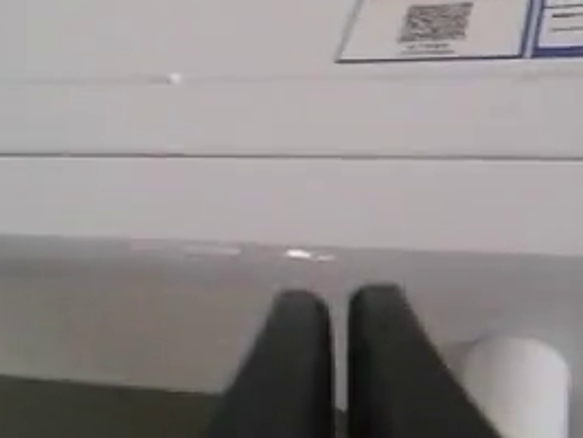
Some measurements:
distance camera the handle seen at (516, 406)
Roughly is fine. From the lens, the handle seen at (516, 406) is about 20 centimeters away.
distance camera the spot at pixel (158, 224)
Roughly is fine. From the lens, the spot at pixel (158, 224) is about 23 centimeters away.
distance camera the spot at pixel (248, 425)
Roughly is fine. From the lens, the spot at pixel (248, 425) is about 9 centimeters away.
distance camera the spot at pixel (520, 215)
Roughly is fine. From the lens, the spot at pixel (520, 215) is about 20 centimeters away.
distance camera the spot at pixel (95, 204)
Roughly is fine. From the lens, the spot at pixel (95, 204) is about 24 centimeters away.
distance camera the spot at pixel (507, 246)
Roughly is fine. From the lens, the spot at pixel (507, 246) is about 20 centimeters away.
